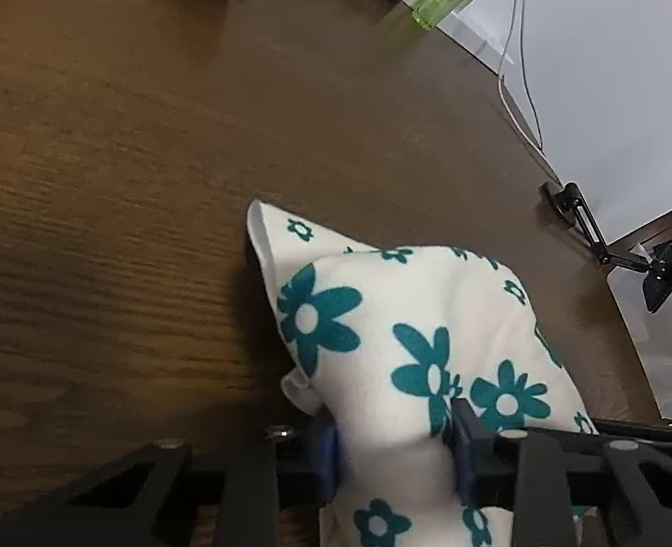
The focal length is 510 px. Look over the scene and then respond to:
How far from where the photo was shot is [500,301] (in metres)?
0.170

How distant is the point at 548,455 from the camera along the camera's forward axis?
0.286ft

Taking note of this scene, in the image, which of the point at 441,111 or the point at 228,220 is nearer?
the point at 228,220

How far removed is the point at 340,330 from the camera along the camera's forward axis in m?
0.131

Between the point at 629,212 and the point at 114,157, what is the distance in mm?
1341

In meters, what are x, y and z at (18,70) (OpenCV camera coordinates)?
(-0.132, -0.082, 0.167)

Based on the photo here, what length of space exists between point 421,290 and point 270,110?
16.5 centimetres

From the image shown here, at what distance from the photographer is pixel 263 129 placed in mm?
253

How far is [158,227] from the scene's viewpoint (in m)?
0.181

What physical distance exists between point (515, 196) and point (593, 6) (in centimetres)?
47.4

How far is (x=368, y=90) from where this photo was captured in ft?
1.190

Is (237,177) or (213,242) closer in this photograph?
(213,242)

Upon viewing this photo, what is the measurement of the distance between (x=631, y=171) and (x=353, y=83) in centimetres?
99.4

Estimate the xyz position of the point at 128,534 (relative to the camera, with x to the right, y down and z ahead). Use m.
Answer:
(-0.031, 0.037, 0.063)

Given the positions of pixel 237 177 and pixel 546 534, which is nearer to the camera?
pixel 546 534

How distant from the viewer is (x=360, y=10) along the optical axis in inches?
17.73

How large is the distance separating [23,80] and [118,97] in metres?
0.045

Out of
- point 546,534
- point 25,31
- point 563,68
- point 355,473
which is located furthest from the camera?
point 563,68

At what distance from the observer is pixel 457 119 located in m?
0.459

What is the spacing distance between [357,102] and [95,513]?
31.7 cm

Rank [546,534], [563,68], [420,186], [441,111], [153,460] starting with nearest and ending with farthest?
1. [546,534]
2. [153,460]
3. [420,186]
4. [441,111]
5. [563,68]

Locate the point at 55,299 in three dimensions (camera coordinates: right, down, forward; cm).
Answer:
(-8.7, 0.7, 14.1)

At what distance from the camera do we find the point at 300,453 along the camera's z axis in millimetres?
105
